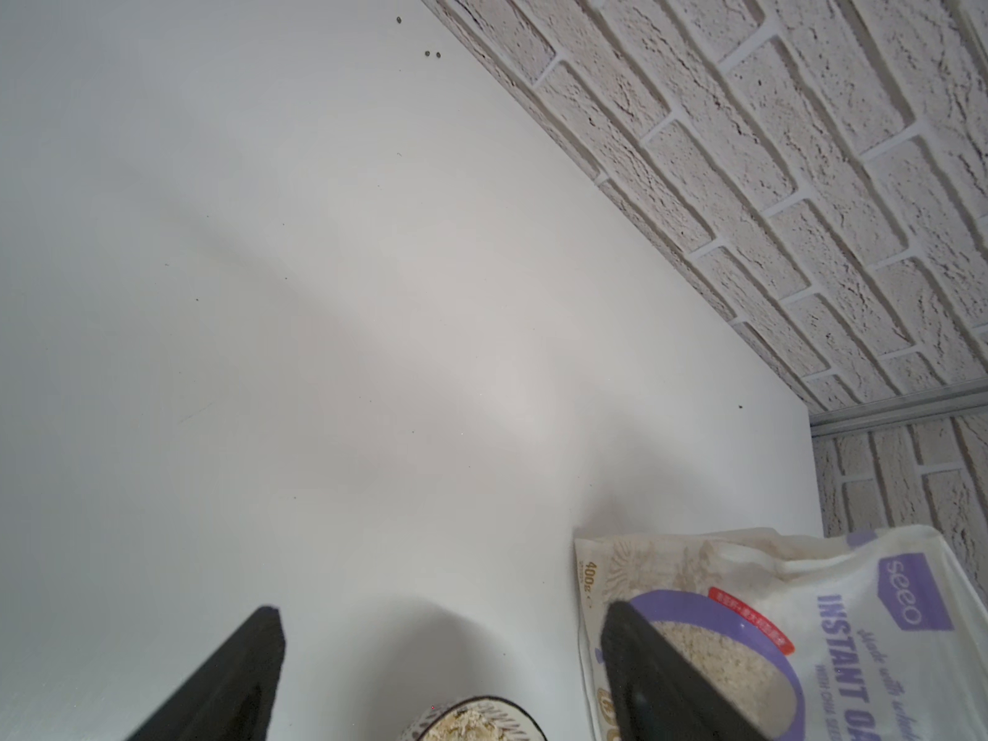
Euclidean distance to the round white lattice-patterned bowl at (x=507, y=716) from fingertips: 0.18 m
